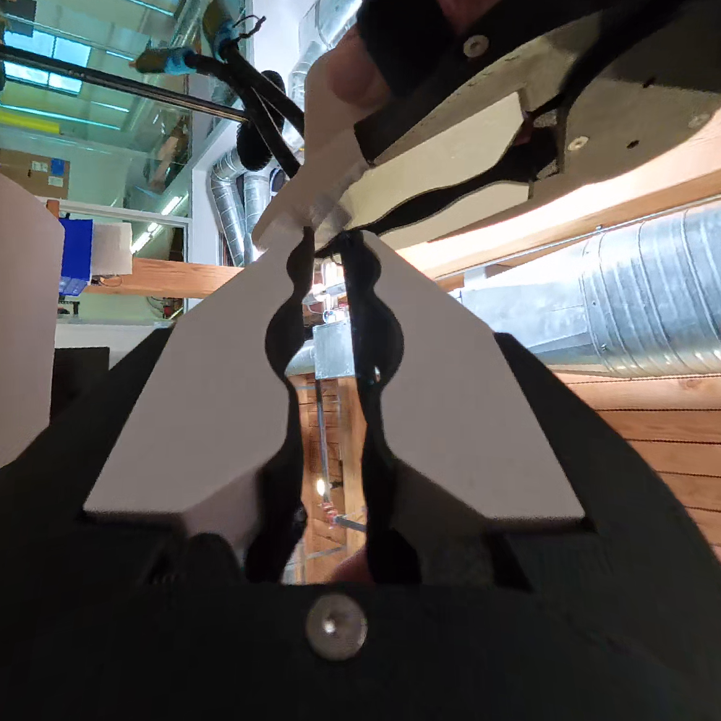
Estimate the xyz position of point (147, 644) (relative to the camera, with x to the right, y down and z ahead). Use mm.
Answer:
(-21, 26, 52)

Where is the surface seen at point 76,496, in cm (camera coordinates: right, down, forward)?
(-3.8, 1.7, 6.7)

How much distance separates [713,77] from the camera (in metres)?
0.13

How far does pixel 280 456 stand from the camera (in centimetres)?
7.3

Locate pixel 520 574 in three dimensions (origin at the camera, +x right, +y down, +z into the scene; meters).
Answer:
(0.018, 0.024, 0.064)

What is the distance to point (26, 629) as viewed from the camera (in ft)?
0.18

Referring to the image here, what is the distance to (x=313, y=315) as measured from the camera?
137.81 inches

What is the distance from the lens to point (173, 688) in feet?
0.16

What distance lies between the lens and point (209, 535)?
6.4 cm

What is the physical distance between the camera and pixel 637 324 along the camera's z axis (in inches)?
58.41

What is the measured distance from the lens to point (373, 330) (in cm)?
10.5

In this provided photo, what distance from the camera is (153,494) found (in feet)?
0.22
